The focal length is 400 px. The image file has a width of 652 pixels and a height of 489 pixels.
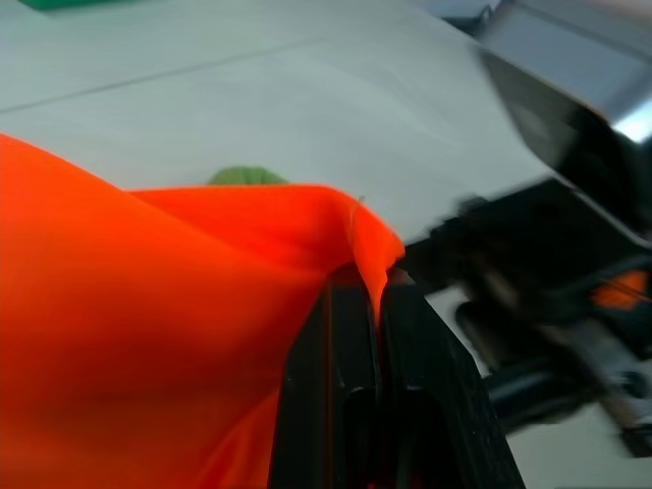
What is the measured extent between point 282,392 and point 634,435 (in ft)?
0.276

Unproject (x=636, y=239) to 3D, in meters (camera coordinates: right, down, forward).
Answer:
(0.078, -0.001, 0.101)

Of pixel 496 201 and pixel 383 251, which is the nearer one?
pixel 383 251

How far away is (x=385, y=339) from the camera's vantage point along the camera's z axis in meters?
0.065

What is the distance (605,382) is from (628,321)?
1.6 centimetres

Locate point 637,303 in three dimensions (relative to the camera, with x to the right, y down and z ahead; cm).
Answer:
(7.7, 1.5, 9.8)

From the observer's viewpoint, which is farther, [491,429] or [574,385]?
[574,385]

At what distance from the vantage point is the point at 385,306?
0.230 ft

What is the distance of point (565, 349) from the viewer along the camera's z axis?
0.325 ft

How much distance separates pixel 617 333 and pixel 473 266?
0.041 m

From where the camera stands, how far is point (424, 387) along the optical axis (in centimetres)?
5.8

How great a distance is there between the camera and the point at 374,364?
0.204 feet

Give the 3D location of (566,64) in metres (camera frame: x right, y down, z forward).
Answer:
(0.042, -0.032, 0.071)

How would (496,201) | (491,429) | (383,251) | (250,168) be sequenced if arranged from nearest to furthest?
(491,429)
(383,251)
(496,201)
(250,168)

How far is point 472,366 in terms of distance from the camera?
63mm

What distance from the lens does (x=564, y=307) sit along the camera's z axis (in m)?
0.100

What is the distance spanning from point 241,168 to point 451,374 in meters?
0.198

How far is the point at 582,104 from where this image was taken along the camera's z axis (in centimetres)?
7.0

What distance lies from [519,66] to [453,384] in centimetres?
5.5

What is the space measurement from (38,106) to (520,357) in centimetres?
27.9

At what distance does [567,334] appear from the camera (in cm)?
10.0

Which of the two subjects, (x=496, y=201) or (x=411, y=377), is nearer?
(x=411, y=377)

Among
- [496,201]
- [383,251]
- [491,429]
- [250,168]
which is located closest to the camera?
[491,429]
